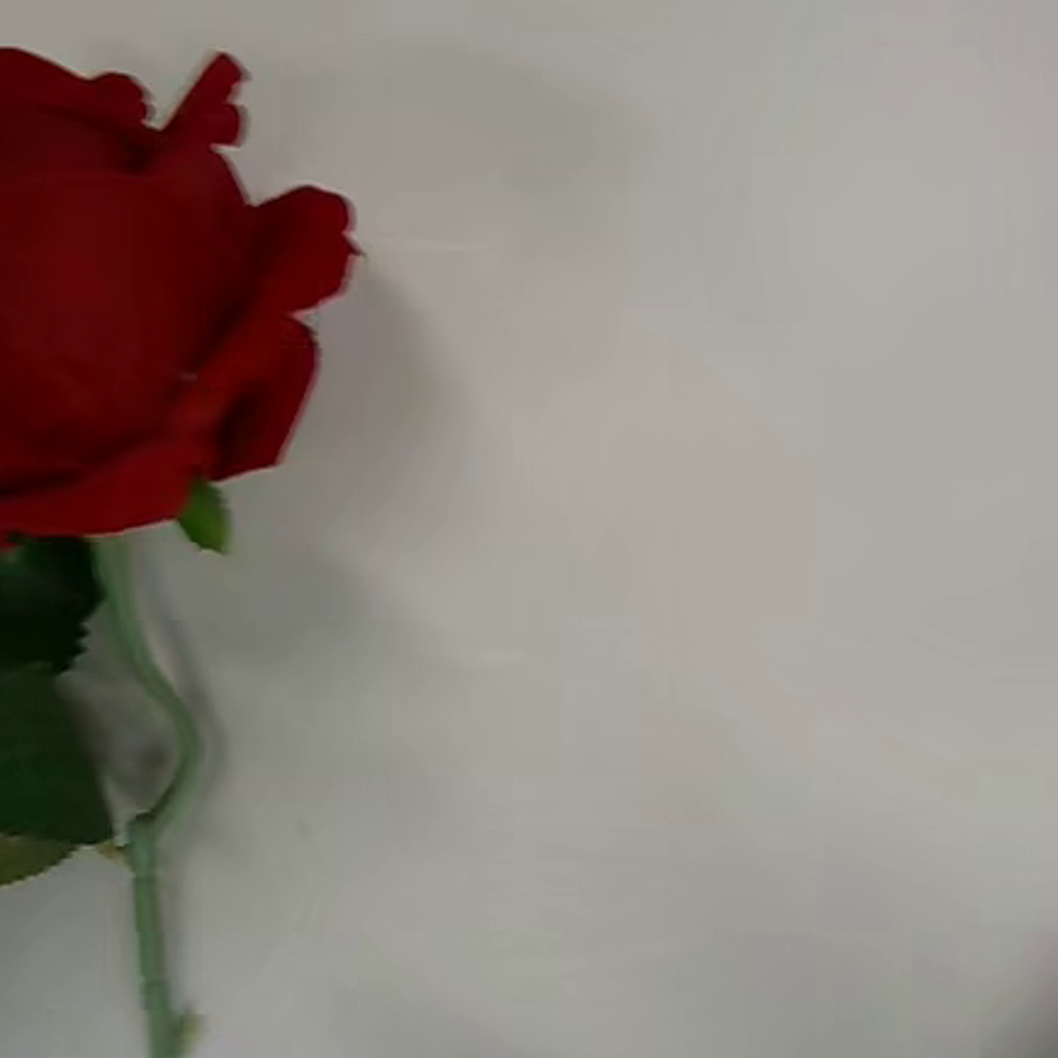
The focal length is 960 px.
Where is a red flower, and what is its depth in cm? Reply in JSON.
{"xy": [62, 305], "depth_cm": 11.6}
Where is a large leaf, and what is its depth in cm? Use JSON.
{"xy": [37, 601], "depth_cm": 18.5}
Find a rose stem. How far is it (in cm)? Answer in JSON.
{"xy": [164, 1039], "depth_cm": 22.9}
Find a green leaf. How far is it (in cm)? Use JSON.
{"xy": [18, 752], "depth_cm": 15.9}
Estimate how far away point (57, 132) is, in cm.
11.9
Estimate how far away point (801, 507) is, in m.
0.179
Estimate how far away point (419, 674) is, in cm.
19.6
